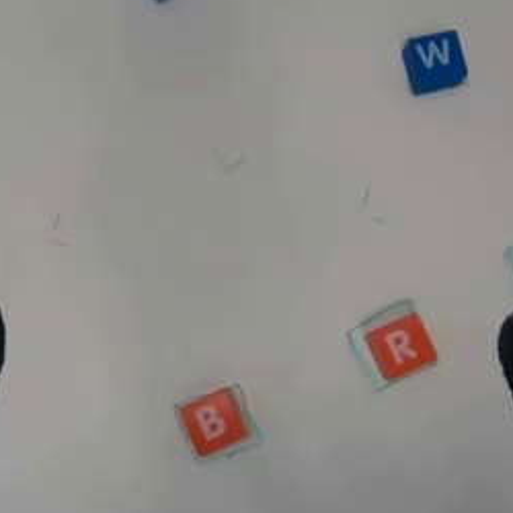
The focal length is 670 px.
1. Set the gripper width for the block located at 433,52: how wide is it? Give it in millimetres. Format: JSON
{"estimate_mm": 34}
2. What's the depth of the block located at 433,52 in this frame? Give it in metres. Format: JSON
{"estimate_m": 0.390}
